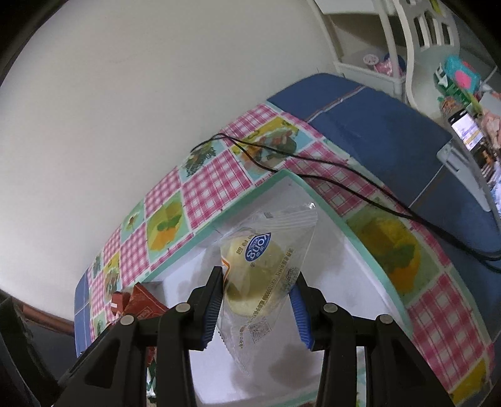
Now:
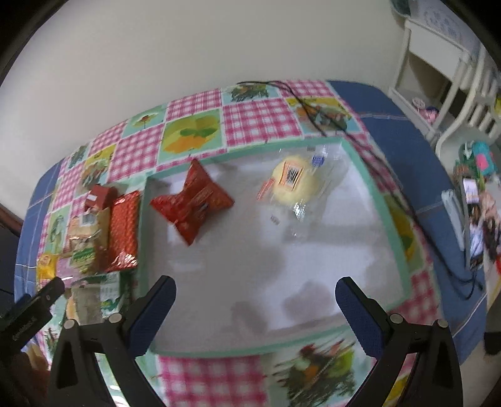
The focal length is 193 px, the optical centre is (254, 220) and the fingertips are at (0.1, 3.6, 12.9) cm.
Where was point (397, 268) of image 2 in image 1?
[391, 299]
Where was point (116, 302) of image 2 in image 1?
[150, 382]
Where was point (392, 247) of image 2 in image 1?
[378, 279]
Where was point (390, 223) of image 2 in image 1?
[362, 252]
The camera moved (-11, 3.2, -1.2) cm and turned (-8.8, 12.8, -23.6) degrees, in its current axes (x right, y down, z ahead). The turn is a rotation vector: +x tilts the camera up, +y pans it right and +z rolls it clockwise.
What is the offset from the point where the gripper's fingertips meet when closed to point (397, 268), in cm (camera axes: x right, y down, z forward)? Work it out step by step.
In image 1: (391, 299)
Lens distortion: too large to triangulate
Depth: about 17.3 cm
Right of the camera: about 16.6 cm
Down from the camera: about 5.5 cm
Offset = (right, down, depth) - fingertips = (16.6, 5.5, 17.3) - (0.1, 3.6, 12.9) = (16.5, 1.9, 4.4) cm
Would the fingertips close on that exact spot? no
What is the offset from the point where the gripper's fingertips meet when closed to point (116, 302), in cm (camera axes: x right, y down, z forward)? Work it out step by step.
In image 1: (150, 382)
Lens distortion: too large to triangulate
Depth: about 17.4 cm
Right of the camera: about -16.7 cm
Down from the camera: about 9.9 cm
Offset = (right, down, depth) - fingertips = (-16.7, 9.9, 17.4) - (0.1, 3.6, 12.9) = (-16.8, 6.3, 4.5) cm
Would the fingertips close on that exact spot? no
